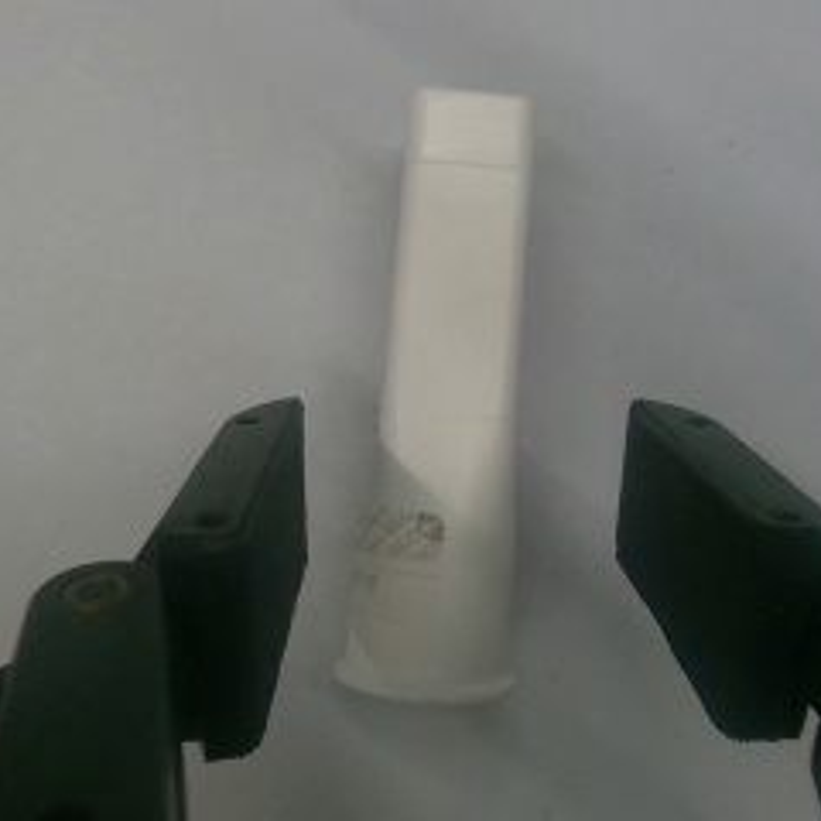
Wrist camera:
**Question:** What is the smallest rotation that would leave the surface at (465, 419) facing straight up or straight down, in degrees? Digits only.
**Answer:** 4

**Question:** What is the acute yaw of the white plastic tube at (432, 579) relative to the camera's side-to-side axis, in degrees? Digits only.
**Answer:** 87

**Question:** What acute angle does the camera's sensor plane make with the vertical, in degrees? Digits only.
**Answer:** 86

